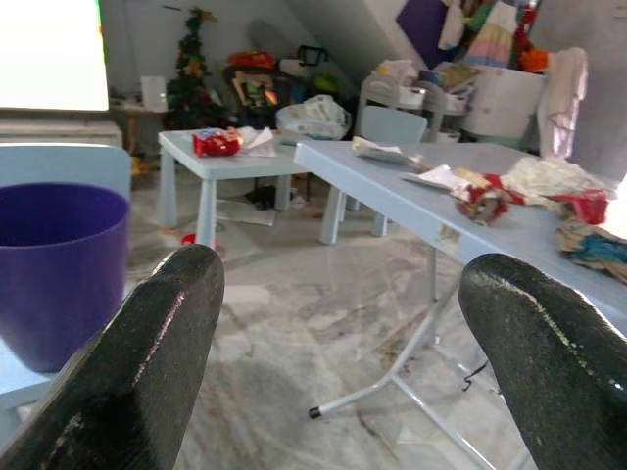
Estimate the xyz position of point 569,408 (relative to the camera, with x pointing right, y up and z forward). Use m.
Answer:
(0.040, -0.028, 0.062)

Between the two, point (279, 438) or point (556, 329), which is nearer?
point (556, 329)

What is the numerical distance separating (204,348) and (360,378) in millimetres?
1214

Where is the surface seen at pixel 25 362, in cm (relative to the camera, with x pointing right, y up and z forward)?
(-53.7, -24.2, 73.0)

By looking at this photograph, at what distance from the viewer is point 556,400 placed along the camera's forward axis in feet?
0.213

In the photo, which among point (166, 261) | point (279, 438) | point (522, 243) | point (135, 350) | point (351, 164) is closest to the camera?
point (135, 350)

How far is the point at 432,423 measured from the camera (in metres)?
1.110

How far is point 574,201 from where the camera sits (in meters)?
0.588

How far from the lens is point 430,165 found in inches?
29.14

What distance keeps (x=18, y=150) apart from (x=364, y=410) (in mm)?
1057

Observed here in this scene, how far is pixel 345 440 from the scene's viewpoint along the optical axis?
1.025 m

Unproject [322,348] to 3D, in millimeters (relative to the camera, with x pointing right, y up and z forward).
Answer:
(18, -383, 1309)

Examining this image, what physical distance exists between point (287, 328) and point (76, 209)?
2.528 ft

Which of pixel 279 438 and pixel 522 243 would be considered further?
pixel 279 438

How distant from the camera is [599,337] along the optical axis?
2.48 inches

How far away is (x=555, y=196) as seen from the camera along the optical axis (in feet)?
2.070

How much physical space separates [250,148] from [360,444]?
115.1 centimetres

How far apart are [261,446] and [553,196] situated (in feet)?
2.802

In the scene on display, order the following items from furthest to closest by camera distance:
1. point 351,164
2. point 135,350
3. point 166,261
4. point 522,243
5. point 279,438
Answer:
point 279,438 → point 351,164 → point 522,243 → point 166,261 → point 135,350

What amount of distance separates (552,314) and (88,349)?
7.8 cm

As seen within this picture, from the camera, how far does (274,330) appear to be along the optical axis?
4.430 ft

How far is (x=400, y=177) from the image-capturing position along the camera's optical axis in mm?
679

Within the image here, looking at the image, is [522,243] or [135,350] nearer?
[135,350]
